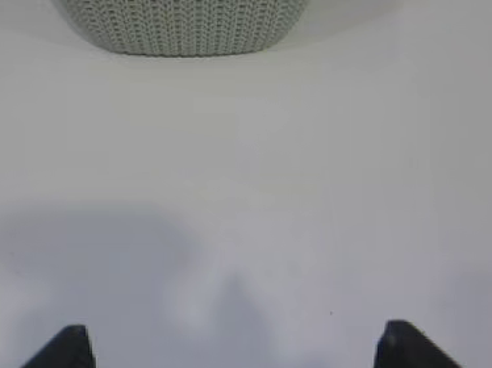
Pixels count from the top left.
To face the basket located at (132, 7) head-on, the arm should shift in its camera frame up.
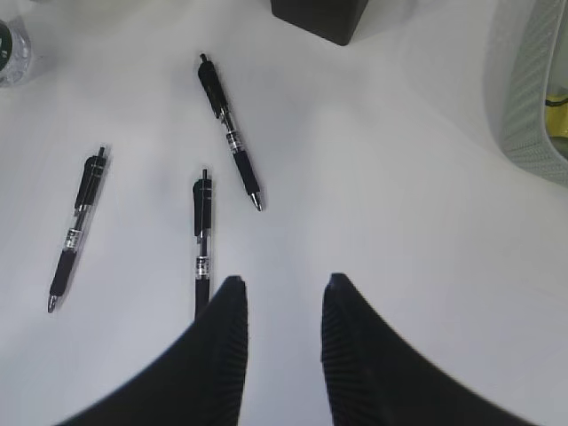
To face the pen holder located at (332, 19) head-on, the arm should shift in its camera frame up.
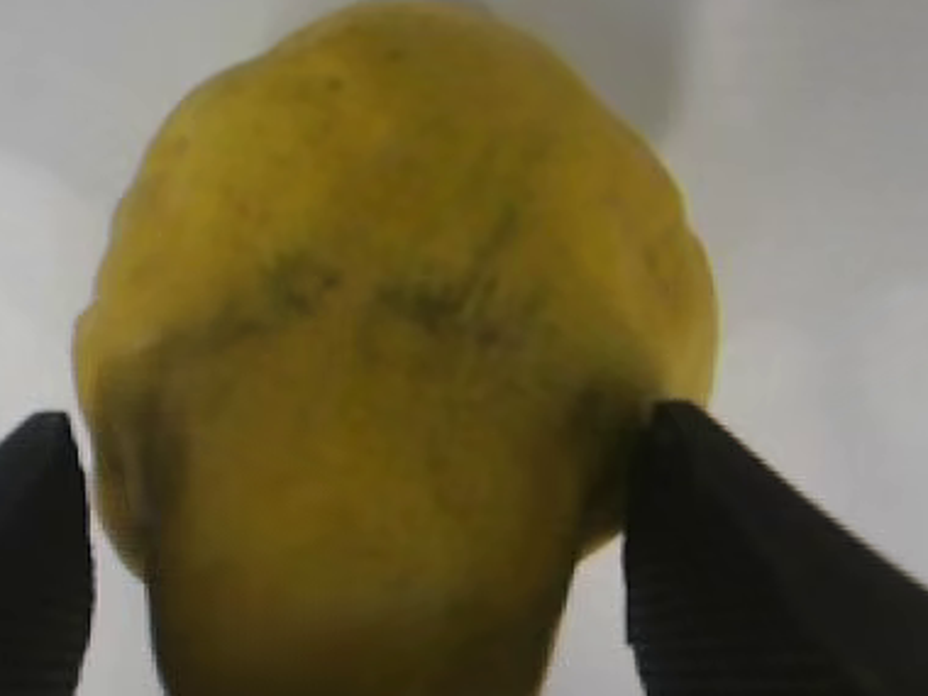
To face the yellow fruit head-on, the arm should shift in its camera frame up.
